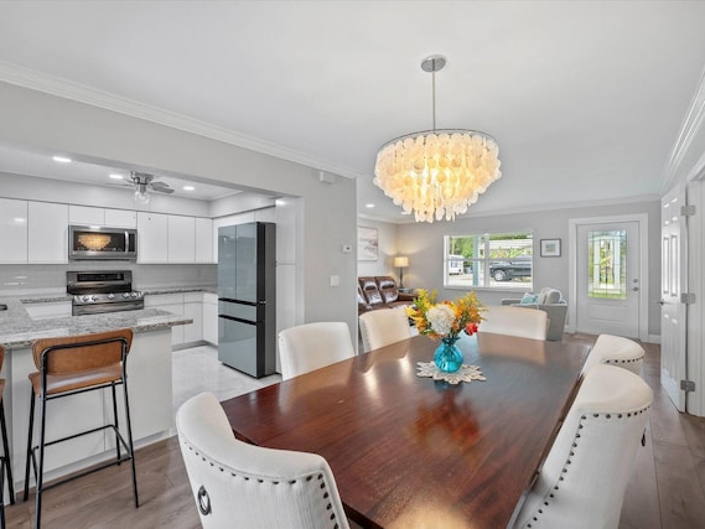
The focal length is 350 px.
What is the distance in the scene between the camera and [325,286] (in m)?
3.89

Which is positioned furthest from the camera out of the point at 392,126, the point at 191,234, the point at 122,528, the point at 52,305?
the point at 191,234

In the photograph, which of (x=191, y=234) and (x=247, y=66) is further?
(x=191, y=234)

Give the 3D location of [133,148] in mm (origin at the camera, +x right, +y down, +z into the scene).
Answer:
(-1547, -820, 2430)

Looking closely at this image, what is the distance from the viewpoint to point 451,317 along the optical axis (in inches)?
68.1

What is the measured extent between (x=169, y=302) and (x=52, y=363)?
11.7 ft

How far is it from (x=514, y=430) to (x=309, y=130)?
8.46ft

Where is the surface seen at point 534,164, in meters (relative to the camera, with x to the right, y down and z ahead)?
(2.01, -1.11, 3.94)

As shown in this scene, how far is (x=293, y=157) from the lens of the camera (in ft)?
11.4

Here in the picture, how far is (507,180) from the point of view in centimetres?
463

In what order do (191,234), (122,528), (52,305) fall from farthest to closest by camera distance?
(191,234) > (52,305) > (122,528)

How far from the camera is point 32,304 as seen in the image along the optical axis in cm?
385

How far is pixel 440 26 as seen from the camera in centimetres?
166

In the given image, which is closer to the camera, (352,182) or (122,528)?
(122,528)

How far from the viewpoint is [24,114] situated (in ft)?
6.63

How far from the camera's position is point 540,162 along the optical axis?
3.90 m

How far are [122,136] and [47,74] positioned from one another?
0.48 m

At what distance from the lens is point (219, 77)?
2.09 m

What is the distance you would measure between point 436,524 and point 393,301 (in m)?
6.50

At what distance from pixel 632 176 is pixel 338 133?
3.94 meters

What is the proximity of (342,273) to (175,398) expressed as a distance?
2135 millimetres

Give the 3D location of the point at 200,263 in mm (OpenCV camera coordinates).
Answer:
(-2464, -21, 5594)

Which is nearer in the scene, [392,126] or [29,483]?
[29,483]
